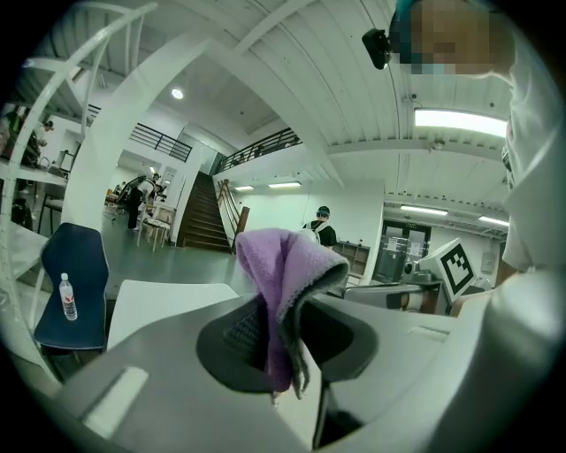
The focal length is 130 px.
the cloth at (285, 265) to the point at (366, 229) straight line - 3.02 m
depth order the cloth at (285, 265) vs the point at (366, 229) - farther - the point at (366, 229)
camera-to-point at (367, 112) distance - 1.26 m
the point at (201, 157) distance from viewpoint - 2.49 m
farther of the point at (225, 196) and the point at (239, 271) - the point at (225, 196)
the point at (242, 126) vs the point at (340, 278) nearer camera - the point at (340, 278)
